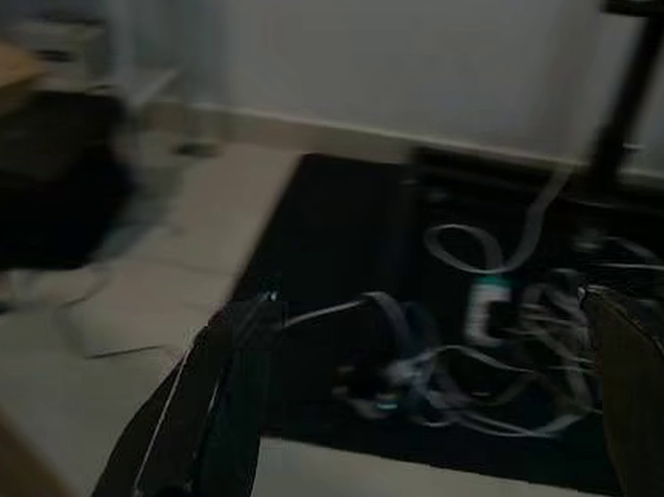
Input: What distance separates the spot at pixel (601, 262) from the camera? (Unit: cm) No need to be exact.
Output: I'd say 128 cm.
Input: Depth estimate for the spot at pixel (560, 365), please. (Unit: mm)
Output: Roughly 1071 mm.
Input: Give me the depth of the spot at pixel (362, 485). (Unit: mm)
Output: I'd say 945 mm.
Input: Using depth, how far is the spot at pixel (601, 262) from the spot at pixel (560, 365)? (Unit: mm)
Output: I get 320 mm.
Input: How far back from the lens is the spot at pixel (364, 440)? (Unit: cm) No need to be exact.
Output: Estimated at 98 cm.
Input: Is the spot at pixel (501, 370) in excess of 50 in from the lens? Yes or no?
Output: No
